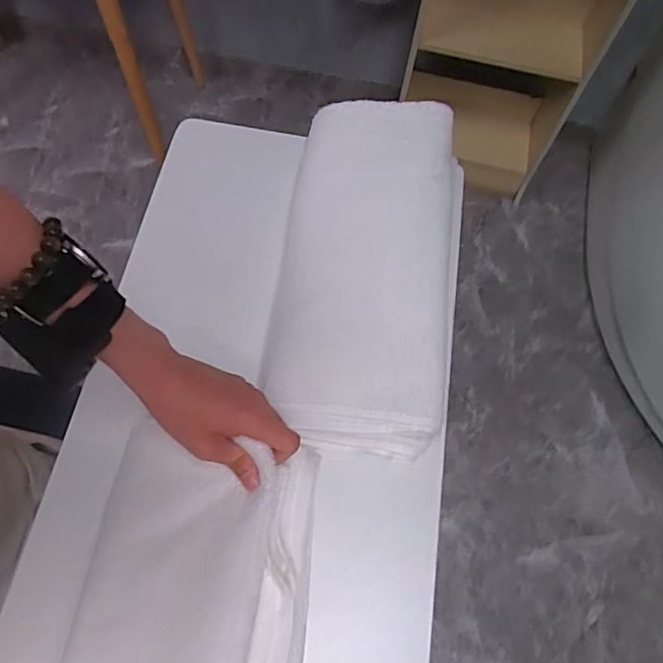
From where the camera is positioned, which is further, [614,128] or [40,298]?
[614,128]

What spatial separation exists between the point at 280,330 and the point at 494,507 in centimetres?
93.2

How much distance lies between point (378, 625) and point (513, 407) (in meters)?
0.959

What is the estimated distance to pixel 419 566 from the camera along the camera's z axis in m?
0.555

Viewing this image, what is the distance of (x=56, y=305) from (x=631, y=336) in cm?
147.0

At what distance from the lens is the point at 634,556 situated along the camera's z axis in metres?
1.274

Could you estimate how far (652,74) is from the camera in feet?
4.761

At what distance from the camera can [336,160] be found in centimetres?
66.6

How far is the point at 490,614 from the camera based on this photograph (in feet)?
3.988

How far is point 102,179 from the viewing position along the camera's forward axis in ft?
4.879

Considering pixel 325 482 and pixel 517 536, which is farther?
pixel 517 536

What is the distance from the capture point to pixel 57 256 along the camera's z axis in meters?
0.363

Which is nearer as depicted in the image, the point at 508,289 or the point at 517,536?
the point at 517,536

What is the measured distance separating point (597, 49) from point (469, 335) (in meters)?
0.706

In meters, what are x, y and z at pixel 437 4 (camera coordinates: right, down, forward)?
(0.257, -0.792, 1.327)

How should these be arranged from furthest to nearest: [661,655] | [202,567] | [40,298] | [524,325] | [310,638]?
[524,325], [661,655], [310,638], [202,567], [40,298]

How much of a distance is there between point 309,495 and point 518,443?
97.1 cm

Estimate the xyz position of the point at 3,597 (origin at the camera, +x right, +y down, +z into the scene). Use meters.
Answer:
(-0.331, 0.269, 0.553)

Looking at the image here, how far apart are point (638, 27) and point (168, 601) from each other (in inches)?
64.77

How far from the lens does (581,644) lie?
3.911 feet

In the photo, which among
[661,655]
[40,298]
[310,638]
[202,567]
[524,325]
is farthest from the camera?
[524,325]

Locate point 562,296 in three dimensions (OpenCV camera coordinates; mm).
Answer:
(651, -98, 1545)

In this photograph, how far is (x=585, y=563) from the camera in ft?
4.146
